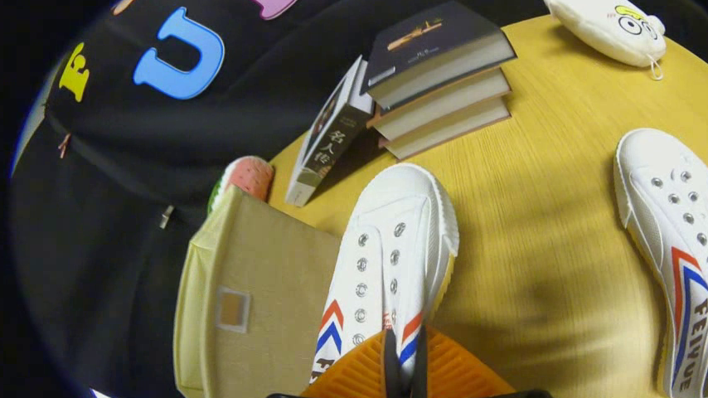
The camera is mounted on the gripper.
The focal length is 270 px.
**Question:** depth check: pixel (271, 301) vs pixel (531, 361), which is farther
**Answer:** pixel (271, 301)

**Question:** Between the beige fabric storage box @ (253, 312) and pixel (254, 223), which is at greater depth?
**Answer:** pixel (254, 223)

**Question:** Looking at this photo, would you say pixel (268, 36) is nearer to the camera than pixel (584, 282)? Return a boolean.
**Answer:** false

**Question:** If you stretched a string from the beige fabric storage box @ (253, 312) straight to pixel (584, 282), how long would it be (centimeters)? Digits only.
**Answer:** 27.1

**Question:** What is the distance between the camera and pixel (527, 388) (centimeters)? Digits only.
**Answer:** 12.4

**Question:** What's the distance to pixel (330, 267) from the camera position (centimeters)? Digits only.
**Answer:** 29.9

